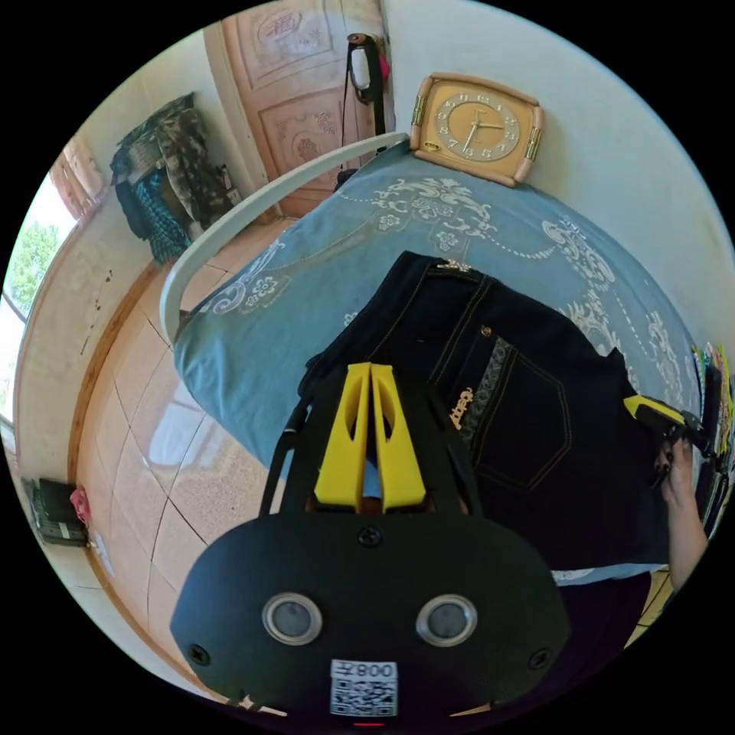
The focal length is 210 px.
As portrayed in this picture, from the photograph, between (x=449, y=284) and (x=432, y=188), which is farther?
(x=432, y=188)

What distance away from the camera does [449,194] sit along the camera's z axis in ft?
1.54

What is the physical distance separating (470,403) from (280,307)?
338 millimetres

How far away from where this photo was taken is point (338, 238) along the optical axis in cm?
40.8

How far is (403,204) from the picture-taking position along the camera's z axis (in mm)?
449

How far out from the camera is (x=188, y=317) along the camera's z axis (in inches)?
13.80

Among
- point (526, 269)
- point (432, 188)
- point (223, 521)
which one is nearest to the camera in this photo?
point (526, 269)

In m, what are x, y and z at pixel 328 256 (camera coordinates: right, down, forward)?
(-0.090, -0.237, 0.389)

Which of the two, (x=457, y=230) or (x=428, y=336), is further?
(x=457, y=230)

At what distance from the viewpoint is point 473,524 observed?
0.05 meters

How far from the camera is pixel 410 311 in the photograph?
0.28m

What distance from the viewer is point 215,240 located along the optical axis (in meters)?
0.31

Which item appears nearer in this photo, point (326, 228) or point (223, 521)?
point (326, 228)

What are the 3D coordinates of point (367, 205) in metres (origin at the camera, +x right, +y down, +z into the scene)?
(-0.015, -0.435, 0.452)

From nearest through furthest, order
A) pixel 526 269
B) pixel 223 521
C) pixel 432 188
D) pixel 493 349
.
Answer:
pixel 493 349 → pixel 526 269 → pixel 432 188 → pixel 223 521

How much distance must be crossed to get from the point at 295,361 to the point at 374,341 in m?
0.13

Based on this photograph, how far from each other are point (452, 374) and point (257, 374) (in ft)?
0.93

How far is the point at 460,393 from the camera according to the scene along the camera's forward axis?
0.25 meters

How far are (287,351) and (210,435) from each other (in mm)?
1232

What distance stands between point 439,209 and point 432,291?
14.00 inches

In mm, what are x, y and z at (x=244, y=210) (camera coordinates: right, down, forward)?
(-270, -346, 323)

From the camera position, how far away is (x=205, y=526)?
87.8cm

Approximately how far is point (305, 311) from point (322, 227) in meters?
0.26
